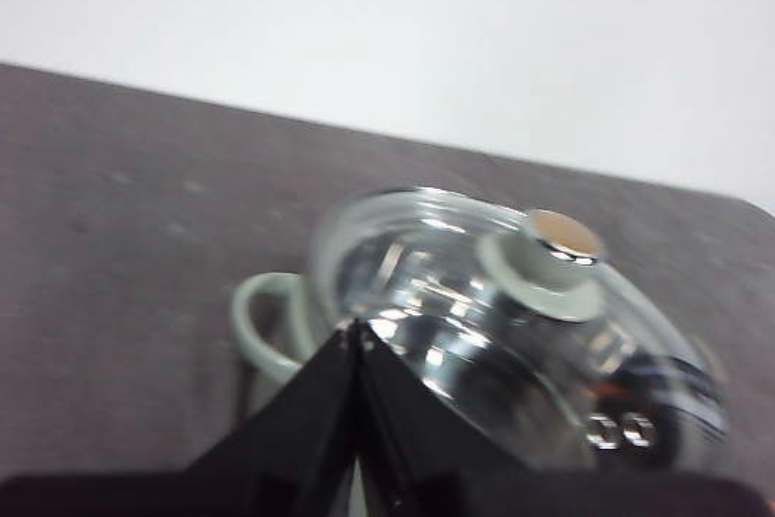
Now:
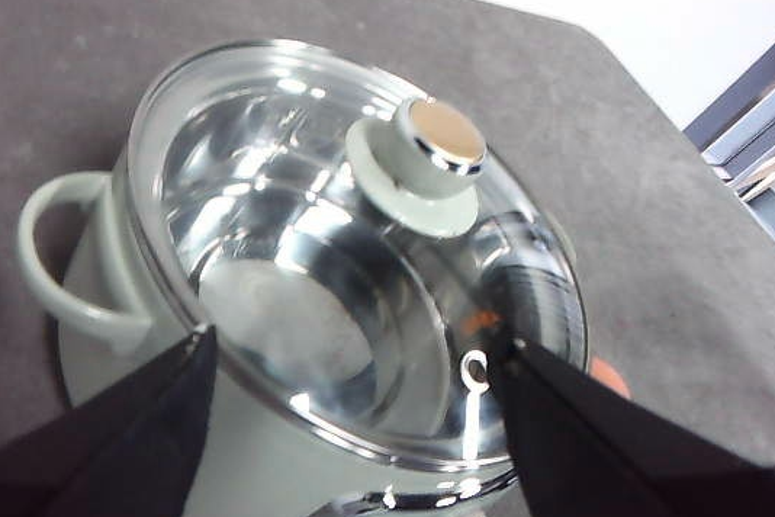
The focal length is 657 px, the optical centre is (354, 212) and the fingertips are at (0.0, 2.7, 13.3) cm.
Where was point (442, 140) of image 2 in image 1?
[562, 240]
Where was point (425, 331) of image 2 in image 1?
[564, 432]
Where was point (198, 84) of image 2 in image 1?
[362, 221]
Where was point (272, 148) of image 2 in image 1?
[421, 282]
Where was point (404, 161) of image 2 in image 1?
[530, 257]
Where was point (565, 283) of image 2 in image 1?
[709, 391]
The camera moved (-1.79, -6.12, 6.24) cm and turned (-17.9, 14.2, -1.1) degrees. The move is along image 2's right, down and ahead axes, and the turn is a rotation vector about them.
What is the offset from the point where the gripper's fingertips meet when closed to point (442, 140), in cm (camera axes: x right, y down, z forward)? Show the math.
Match in image 1: (562, 240)
Lens distortion: small
With the camera's turn undone = (562, 240) rotated by (17.9, -14.2, 1.1) degrees = (397, 35)
Shift in y = 35 − 140 = -105 px
Pixels from centre = 35 − 212 = -177 px
Depth = (focal length × move down − pixels from centre × move ahead) / shift = (657 × (-6.12) − (-177) × 6.24) / (-105) = (-4020.84 − (-1104.48)) / (-105) = -2916.36 / (-105) = 27.8 cm
Right of the camera = (x − centre x) × depth / focal length = (442 − 354) × 27.8 / 657 = 3.7 cm
Down from the camera = (y − centre y) × depth / focal length = (140 − 212) × 27.8 / 657 = -3.0 cm
From the fingertips = (right, down, depth) − fingertips = (3.7, -3.0, 27.8) − (0.0, 2.7, 13.3) = (3.7, -5.7, 14.5) cm
Between the fingers? no
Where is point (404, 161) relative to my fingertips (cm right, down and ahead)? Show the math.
Match in image 1: (530, 257)
Lens distortion: small
With the camera's turn undone = (530, 257) rotated by (17.9, -14.2, 1.1) degrees = (365, 51)
Shift in y = 51 − 161 = -110 px
Pixels from centre = 51 − 212 = -161 px
Depth = (focal length × move down − pixels from centre × move ahead) / shift = (657 × (-6.12) − (-161) × 6.24) / (-110) = (-4020.84 − (-1004.64)) / (-110) = -3016.2 / (-110) = 27.4 cm
Right of the camera = (x − centre x) × depth / focal length = (404 − 354) × 27.4 / 657 = 2.1 cm
Down from the camera = (y − centre y) × depth / focal length = (161 − 212) × 27.4 / 657 = -2.1 cm
From the fingertips = (right, down, depth) − fingertips = (2.1, -2.1, 27.4) − (0.0, 2.7, 13.3) = (2.1, -4.8, 14.1) cm
Between the fingers? no
